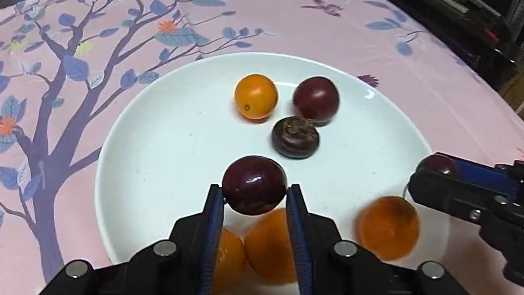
1. Reply with right or left: which side of the small orange at column 256, row 95 is the white plate at column 177, row 136 on in the image? Return JSON.
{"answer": "left"}
2. Is the small orange at column 256, row 95 narrow enough relative to a 8 centimeters gripper opening? Return JSON.
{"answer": true}
